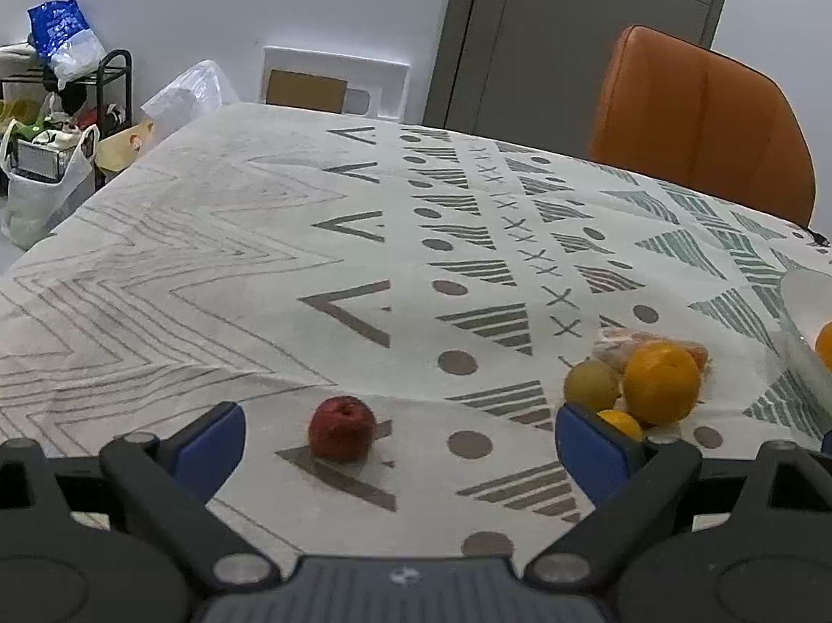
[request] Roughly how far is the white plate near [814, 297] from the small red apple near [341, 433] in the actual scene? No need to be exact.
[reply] 36 centimetres.
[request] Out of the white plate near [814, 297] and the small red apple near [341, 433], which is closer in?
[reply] The small red apple.
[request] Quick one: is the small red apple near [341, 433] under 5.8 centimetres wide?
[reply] Yes.
